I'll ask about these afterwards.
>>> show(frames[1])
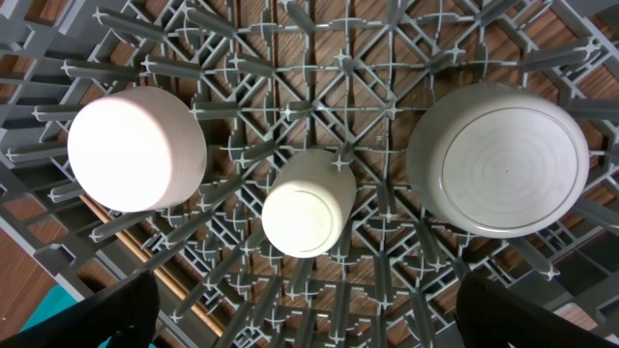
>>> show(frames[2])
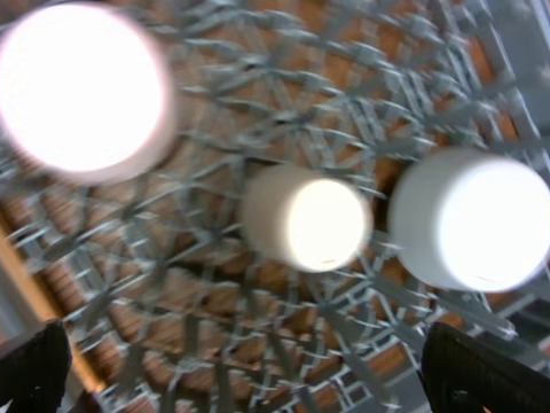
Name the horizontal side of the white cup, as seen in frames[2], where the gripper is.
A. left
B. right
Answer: A
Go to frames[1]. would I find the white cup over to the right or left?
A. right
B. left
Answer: B
